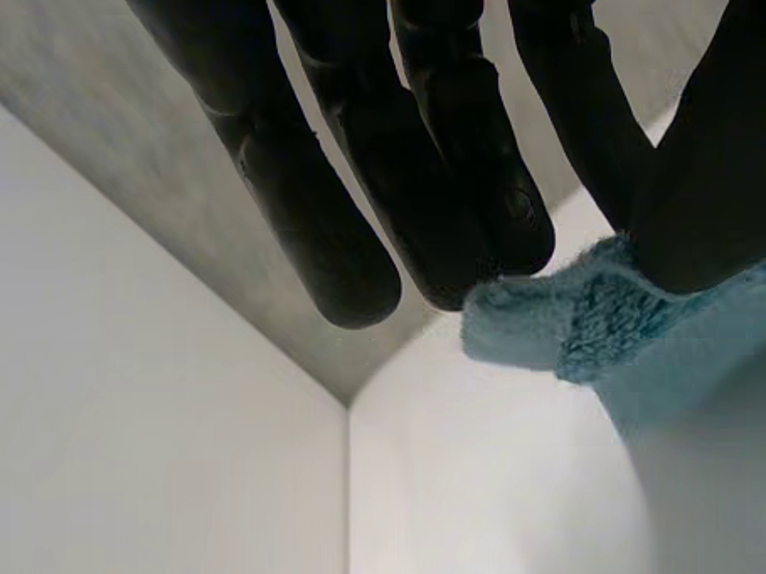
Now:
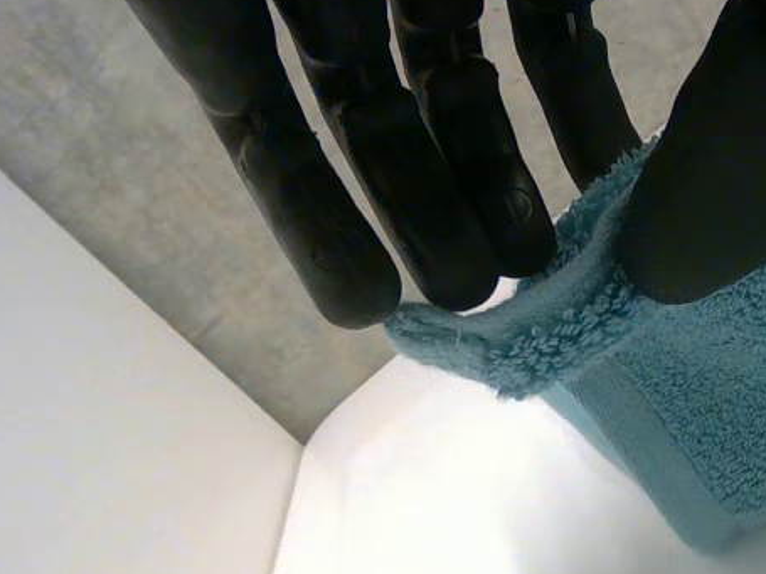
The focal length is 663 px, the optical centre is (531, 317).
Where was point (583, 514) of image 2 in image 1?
[611, 453]
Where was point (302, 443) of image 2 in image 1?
[346, 406]
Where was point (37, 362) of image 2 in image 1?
[147, 343]
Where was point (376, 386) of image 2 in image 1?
[407, 354]
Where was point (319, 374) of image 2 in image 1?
[355, 344]
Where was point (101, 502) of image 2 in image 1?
[216, 455]
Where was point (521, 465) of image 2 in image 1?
[557, 419]
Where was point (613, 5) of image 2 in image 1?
[611, 16]
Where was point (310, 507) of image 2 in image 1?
[366, 457]
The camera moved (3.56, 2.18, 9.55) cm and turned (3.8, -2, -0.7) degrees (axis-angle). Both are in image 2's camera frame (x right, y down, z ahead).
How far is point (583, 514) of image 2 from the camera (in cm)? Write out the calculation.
Match in image 1: (611, 453)
Lens distortion: small
Corrected for the turn = (611, 453) rotated by (-3.8, 2, 0.7) degrees = (634, 501)
Shift in x = 634 − 583 = 51 px
Pixels from centre = 634 − 531 = 103 px
Depth = (focal length × move right − pixels from centre × move ahead) / shift = (663 × 3.56 − 103 × 9.55) / 51 = (2360.28 − 983.65) / 51 = 1376.63 / 51 = 27.0 cm
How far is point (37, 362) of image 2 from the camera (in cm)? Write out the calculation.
Match in image 1: (147, 343)
Lens distortion: small
Corrected for the turn = (147, 343) rotated by (-3.8, 2, 0.7) degrees = (175, 382)
Shift in x = 175 − 37 = 138 px
Pixels from centre = 175 − 531 = -356 px
Depth = (focal length × move right − pixels from centre × move ahead) / shift = (663 × 3.56 − (-356) × 9.55) / 138 = (2360.28 − (-3399.8)) / 138 = 5760.08 / 138 = 41.7 cm
